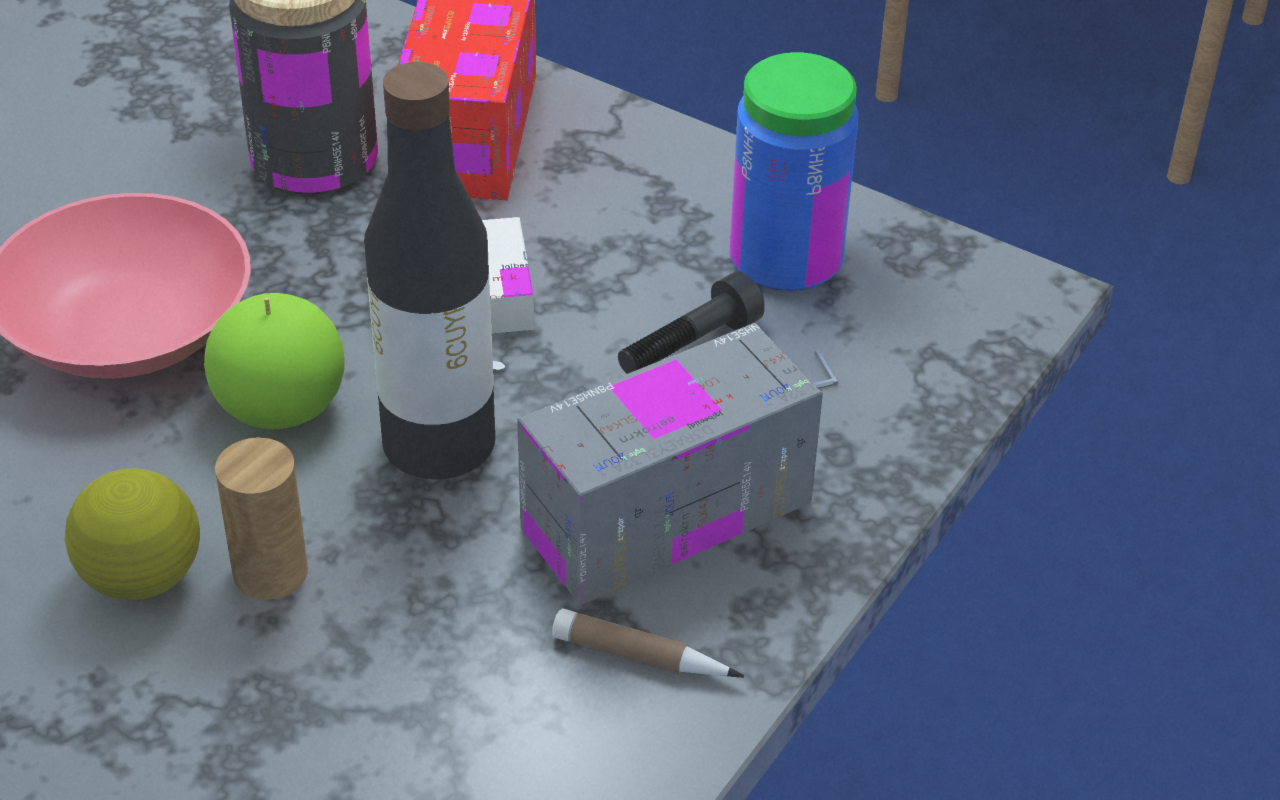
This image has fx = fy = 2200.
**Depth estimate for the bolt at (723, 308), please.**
47.7 inches

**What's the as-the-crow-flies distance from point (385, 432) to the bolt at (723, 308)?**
8.0 inches

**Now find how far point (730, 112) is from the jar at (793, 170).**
62.7 inches

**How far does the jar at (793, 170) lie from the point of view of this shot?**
46.8 inches

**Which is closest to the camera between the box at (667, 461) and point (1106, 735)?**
the box at (667, 461)

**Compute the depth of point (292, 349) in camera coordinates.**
44.3 inches

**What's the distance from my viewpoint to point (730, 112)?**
108.8 inches

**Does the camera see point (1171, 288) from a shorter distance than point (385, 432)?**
no

